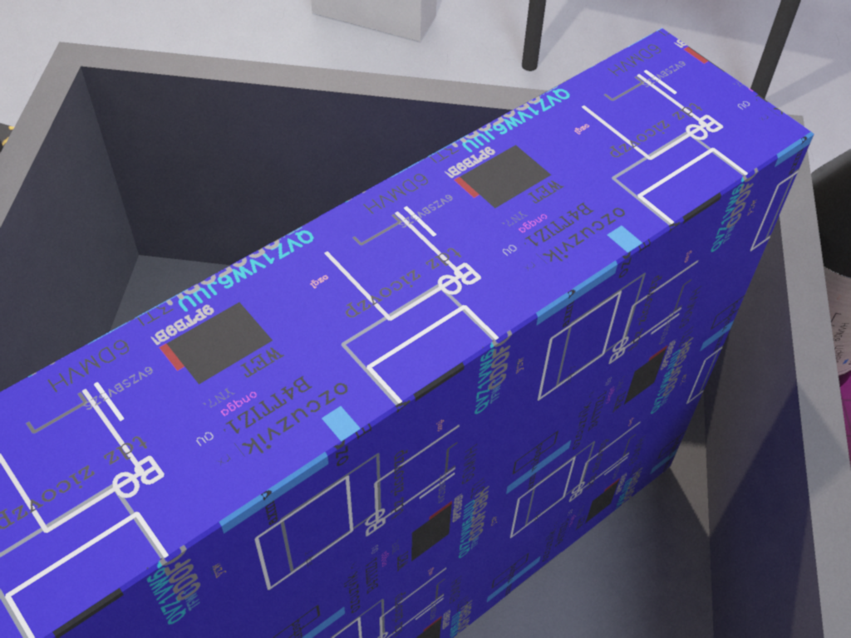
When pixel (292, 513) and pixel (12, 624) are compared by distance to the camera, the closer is pixel (12, 624).
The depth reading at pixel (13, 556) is 21.1 centimetres.
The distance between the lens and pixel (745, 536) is 37.3 centimetres.
